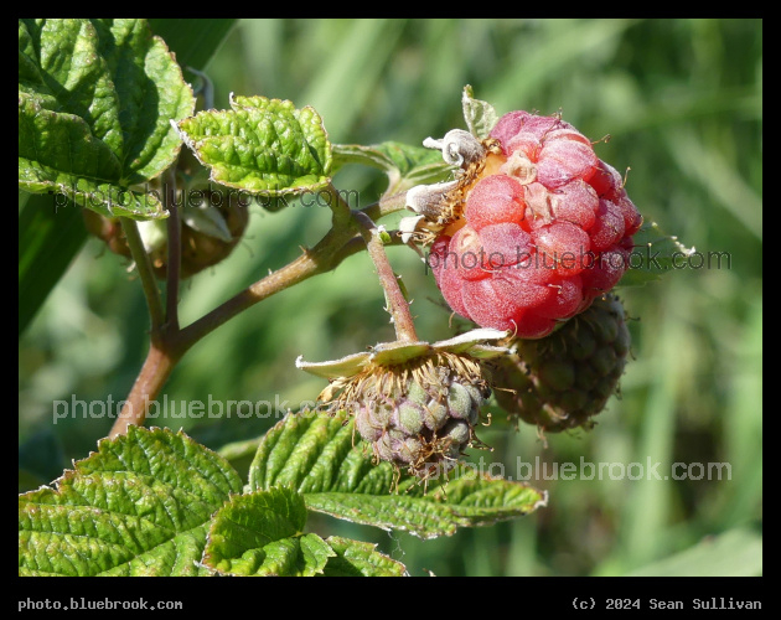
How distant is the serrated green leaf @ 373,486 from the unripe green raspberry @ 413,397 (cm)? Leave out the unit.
1.4
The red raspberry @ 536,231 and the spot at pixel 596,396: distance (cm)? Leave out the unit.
2.4
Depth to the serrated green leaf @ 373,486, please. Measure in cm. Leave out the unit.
10.1
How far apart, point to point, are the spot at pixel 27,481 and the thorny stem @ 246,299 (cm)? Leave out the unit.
3.0
